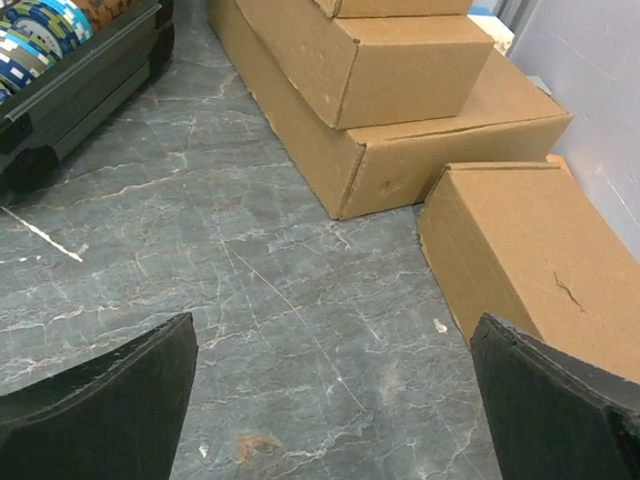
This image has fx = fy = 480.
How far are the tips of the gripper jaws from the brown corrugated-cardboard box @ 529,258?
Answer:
14.8 centimeters
